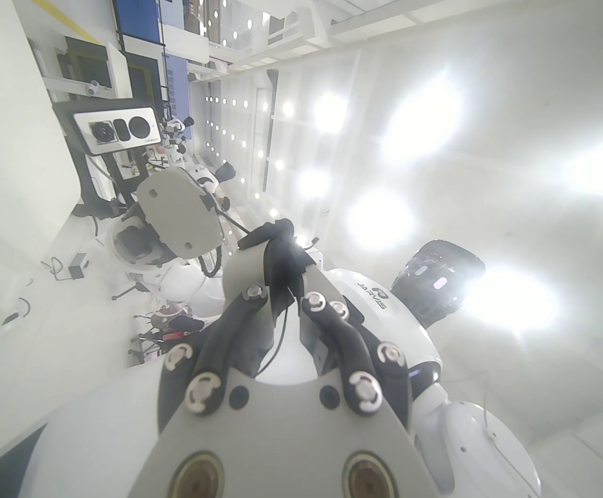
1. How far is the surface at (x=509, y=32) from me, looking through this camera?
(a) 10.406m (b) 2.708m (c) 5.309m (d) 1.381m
b
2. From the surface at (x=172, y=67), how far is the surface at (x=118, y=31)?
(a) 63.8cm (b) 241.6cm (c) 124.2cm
c
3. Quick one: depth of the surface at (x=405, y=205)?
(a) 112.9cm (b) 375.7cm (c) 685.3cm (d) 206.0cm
b
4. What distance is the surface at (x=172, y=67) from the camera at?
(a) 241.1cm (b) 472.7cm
b
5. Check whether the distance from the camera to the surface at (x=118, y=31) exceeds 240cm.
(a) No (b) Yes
b
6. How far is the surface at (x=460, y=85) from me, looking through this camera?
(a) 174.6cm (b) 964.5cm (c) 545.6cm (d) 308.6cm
d
